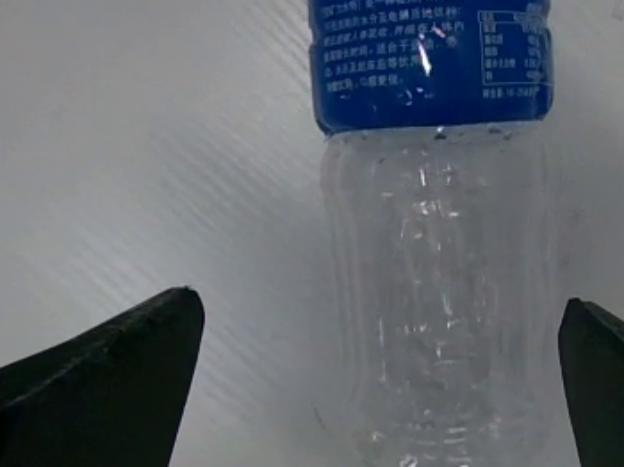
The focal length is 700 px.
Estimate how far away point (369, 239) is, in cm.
23.3
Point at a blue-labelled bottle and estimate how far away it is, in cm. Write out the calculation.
Position in the image: (443, 332)
Opposite edges: (329, 142), (541, 135)
Span in pixels = √((541 - 329)² + (142 - 135)²) = 212 px
Real span ≈ 6.9 cm
Distance from the camera = focal length × real span / span in pixels = 700 × 6.9 / 212 = 22.8 cm
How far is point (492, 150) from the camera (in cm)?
22.7
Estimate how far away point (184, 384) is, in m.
0.143
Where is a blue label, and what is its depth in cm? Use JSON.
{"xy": [418, 20], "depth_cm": 16.3}
